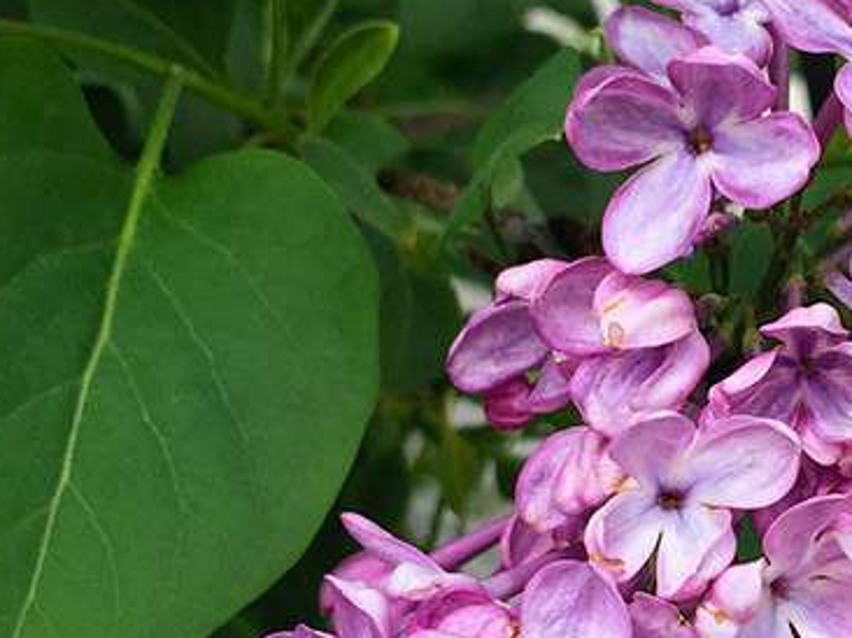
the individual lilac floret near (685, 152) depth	233 mm
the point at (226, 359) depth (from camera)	256 mm
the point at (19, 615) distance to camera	236 mm
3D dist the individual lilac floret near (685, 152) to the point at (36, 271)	68 mm
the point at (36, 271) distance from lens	260 mm
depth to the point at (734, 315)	243 mm
